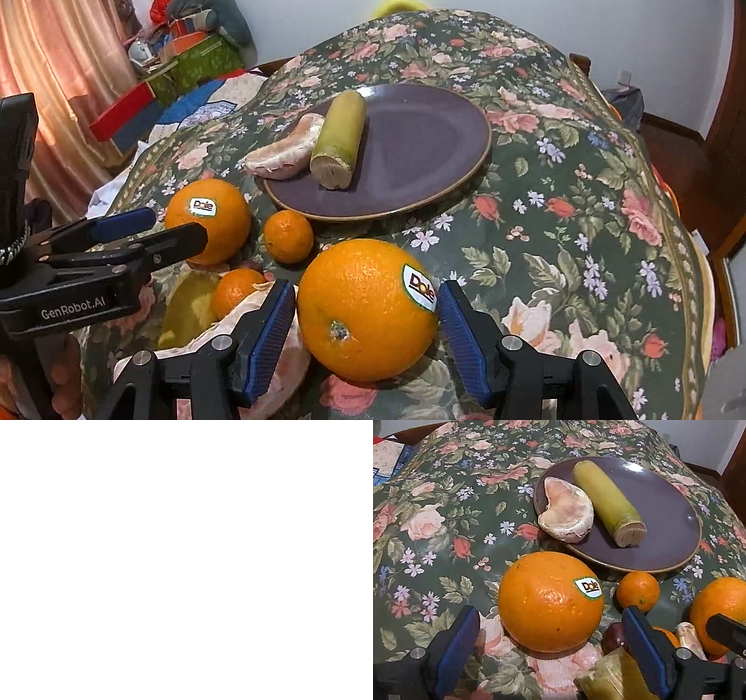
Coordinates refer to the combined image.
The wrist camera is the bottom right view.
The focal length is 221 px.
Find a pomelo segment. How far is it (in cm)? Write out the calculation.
Position in the image: (567, 515)
Edges: (545, 507), (593, 515)
Size in the image = sqrt((593 - 545)^2 + (515 - 507)^2) = 49 px
Physical size ≈ 4.4 cm
Depth = focal length * physical size / size in the image = 221 * 4.4 / 49 = 19.8 cm
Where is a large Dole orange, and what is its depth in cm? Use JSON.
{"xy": [549, 601], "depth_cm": 11.1}
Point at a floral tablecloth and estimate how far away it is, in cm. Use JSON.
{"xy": [426, 542], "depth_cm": 17.2}
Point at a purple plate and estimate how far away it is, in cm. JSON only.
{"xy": [666, 520], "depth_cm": 23.1}
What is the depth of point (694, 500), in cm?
28.0
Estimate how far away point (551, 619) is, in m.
0.11
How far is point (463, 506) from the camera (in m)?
0.21
